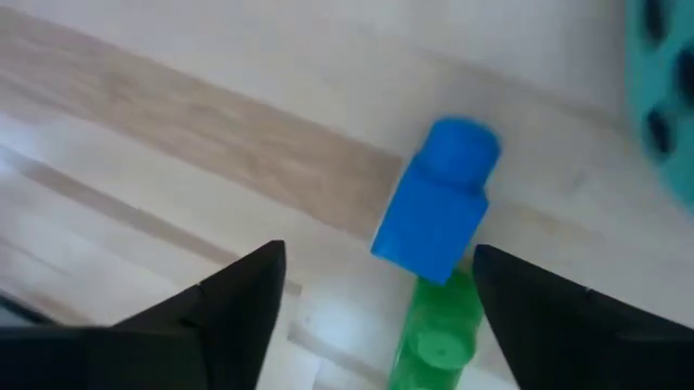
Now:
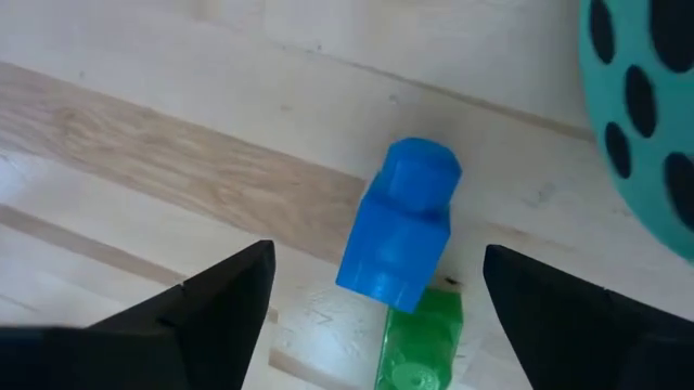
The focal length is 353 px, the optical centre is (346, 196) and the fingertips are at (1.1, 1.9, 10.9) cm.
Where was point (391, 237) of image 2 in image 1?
[430, 209]
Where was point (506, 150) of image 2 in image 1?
[545, 134]
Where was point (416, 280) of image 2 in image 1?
[449, 254]
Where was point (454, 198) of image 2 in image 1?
[492, 178]
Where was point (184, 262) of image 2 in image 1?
[217, 231]
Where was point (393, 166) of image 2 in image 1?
[437, 140]
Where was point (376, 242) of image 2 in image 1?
[415, 213]
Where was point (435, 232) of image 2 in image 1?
[472, 209]
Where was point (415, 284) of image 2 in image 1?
[448, 258]
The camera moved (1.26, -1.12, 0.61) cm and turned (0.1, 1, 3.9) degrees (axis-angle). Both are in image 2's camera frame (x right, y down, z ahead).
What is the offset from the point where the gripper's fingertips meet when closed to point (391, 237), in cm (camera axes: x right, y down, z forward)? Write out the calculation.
Match in image 1: (430, 209)
Lens distortion: small
With the camera's turn undone = (430, 209) rotated by (-0.1, -1, -3.9) degrees = (424, 204)
Disparity in x = 424 - 391 = 33 px
Pixels from centre = 424 - 346 = 78 px
Depth = (focal length × move right - pixels from centre × move ahead) / disparity = (353 × 1.26 - 78 × 0.61) / 33 = (444.78 - 47.58) / 33 = 397.2 / 33 = 12.0 cm
Right of the camera = (x - centre x) × depth / focal length = (391 - 346) × 12.0 / 353 = 1.5 cm
Down from the camera = (y - centre y) × depth / focal length = (237 - 196) × 12.0 / 353 = 1.4 cm
Offset = (right, down, depth) - fingertips = (1.5, 1.4, 12.0) - (1.1, 1.9, 10.9) = (0.4, -0.5, 1.1) cm
Would the fingertips close on that exact spot? maybe
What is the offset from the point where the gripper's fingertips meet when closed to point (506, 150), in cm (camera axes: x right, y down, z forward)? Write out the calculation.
Match in image 1: (545, 134)
Lens distortion: small
With the camera's turn undone = (545, 134) rotated by (-0.1, -1, -3.9) degrees = (532, 122)
Disparity in y = 122 - 150 = -28 px
Pixels from centre = 122 - 196 = -74 px
Depth = (focal length × move down - pixels from centre × move ahead) / disparity = (353 × (-1.12) - (-74) × 0.61) / (-28) = (-395.36 - (-45.14)) / (-28) = -350.22 / (-28) = 12.5 cm
Right of the camera = (x - centre x) × depth / focal length = (506 - 346) × 12.5 / 353 = 5.7 cm
Down from the camera = (y - centre y) × depth / focal length = (150 - 196) × 12.5 / 353 = -1.6 cm
Offset = (right, down, depth) - fingertips = (5.7, -1.6, 12.5) - (1.1, 1.9, 10.9) = (4.6, -3.5, 1.6) cm
Would the fingertips close on that exact spot? no
